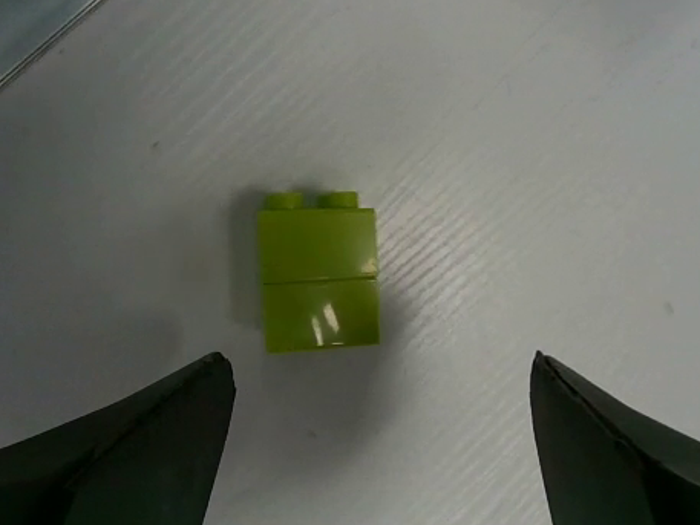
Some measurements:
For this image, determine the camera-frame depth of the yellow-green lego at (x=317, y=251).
165 mm
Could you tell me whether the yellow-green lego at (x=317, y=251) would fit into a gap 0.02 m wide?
no
